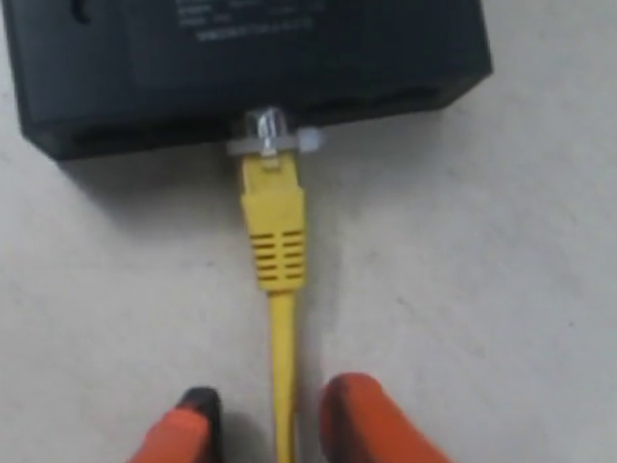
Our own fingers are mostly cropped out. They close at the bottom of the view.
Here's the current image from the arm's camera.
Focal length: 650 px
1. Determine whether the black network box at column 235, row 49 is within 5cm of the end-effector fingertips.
no
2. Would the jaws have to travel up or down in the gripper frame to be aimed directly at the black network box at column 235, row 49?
up
